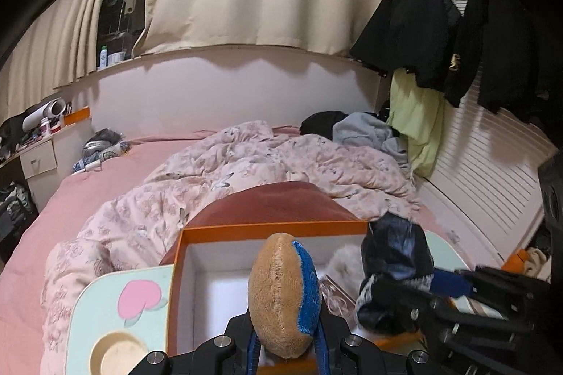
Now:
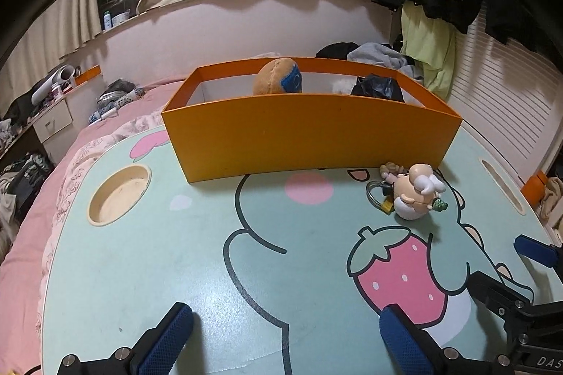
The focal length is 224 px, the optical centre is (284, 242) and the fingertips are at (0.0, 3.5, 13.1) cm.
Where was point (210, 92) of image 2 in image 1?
[202, 255]
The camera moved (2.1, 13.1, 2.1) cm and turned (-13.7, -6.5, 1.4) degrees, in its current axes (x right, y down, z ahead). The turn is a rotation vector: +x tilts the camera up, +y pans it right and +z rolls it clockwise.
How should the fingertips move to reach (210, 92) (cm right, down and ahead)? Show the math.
Match in image 1: (202, 255)
Lens distortion: too large to triangulate
Depth by eye ~ 19.9 cm
Right of the camera ~ -8.3 cm
Down from the camera ~ -16.8 cm
From the fingertips = (right, down, depth) - fingertips = (-8.3, -16.8, 19.9) - (0.0, 3.5, 13.1) = (-8.3, -20.3, 6.8) cm
Between the fingers? no
